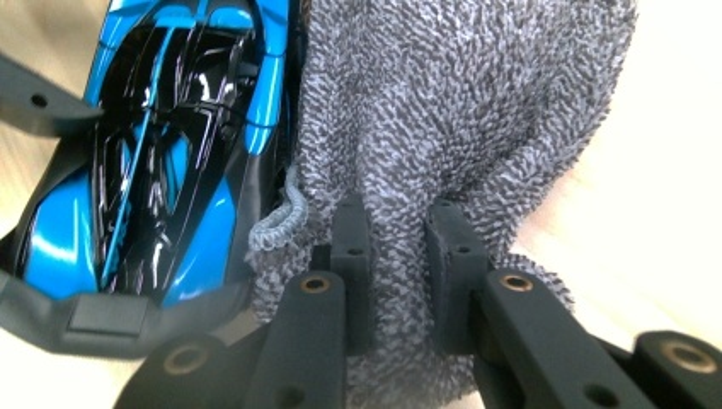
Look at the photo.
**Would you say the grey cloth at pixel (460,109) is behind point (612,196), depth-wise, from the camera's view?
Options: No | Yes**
No

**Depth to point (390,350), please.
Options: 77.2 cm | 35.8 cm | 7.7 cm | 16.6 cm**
7.7 cm

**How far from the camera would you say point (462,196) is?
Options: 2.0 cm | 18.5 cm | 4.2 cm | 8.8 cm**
8.8 cm

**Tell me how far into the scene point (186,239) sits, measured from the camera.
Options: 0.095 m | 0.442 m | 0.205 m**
0.095 m

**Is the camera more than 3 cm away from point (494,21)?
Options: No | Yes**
Yes

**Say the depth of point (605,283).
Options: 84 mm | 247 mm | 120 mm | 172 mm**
120 mm

